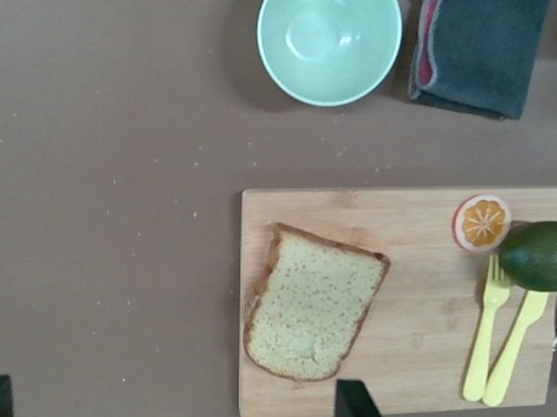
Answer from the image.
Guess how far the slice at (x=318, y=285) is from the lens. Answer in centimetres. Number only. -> 52.0
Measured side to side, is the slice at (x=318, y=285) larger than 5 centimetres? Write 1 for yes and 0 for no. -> 1
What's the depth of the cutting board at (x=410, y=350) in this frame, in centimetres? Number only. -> 56.3
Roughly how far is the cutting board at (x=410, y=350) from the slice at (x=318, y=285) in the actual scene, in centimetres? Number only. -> 13.3
